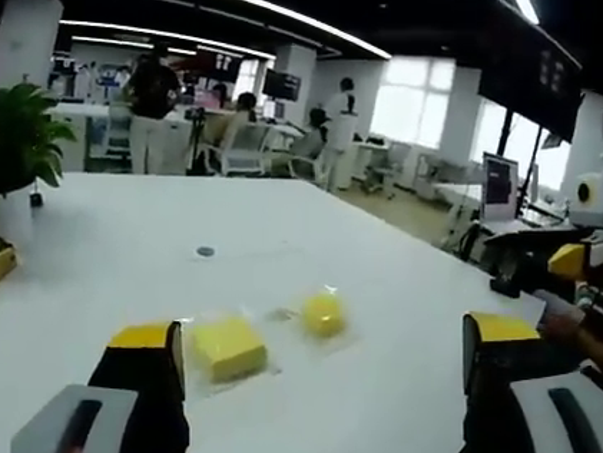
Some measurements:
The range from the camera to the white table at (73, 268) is 44.6 cm.
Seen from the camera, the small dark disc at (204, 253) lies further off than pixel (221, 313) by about 16.9 cm.
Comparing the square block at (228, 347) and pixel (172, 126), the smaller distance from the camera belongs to the square block at (228, 347).
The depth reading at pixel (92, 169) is 279.1 cm.
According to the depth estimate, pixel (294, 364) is 40.5 cm from the camera.
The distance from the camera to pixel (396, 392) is 37.4 cm.
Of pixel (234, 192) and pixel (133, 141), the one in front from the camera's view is pixel (234, 192).
